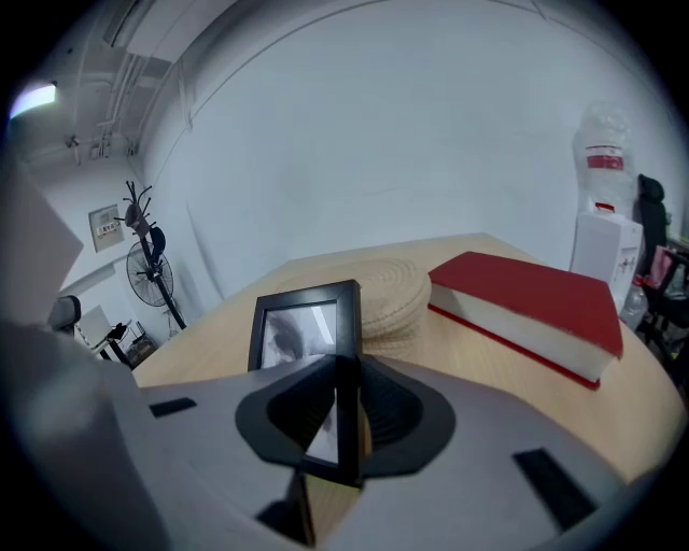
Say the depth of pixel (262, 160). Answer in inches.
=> Pixel (262, 160) sits 27.9 inches from the camera.
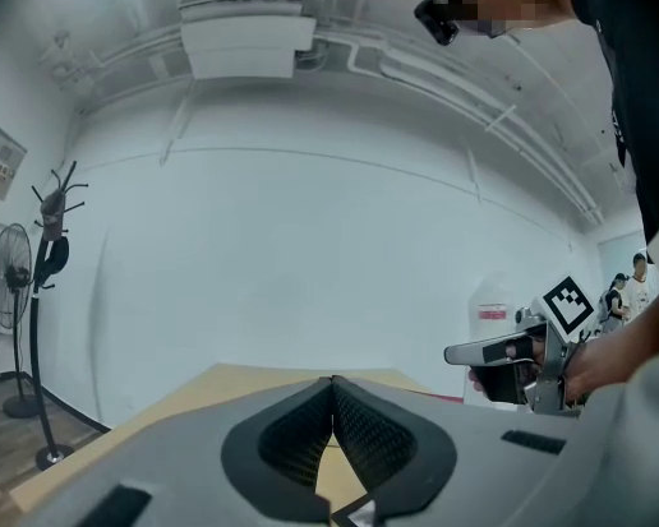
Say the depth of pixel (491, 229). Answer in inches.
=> Pixel (491, 229) sits 55.7 inches from the camera.
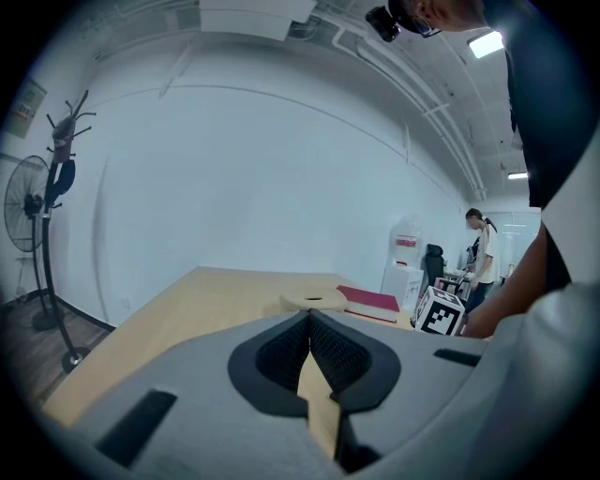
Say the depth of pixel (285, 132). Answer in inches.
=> Pixel (285, 132) sits 35.4 inches from the camera.
